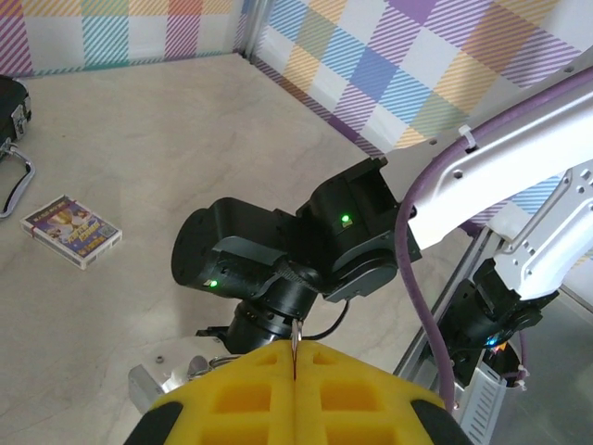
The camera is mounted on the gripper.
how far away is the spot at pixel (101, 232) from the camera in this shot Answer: 42.6 cm
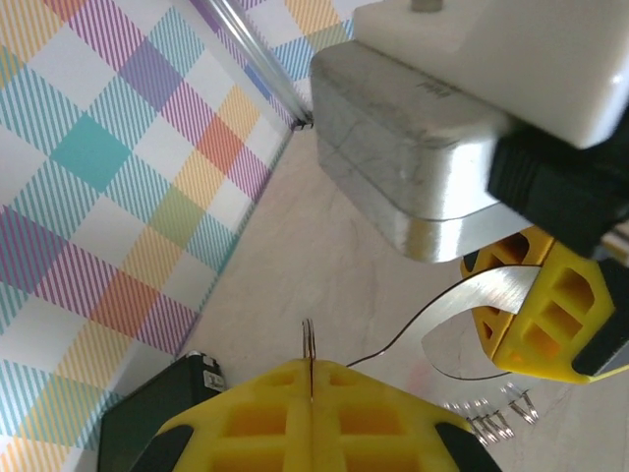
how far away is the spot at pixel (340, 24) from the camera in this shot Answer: 70.5 cm
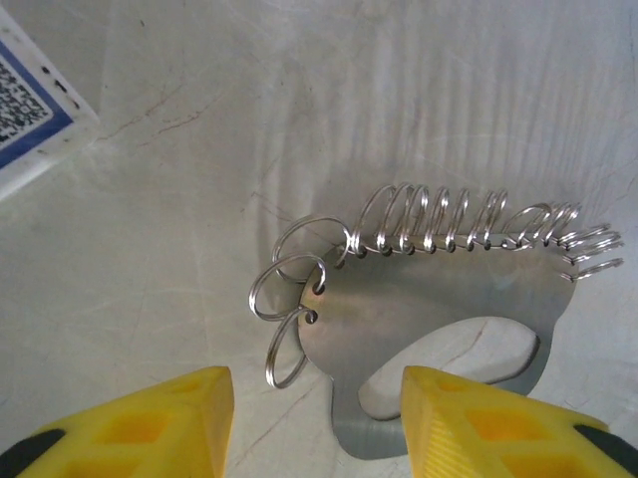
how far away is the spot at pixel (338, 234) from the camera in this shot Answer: 11.8 cm
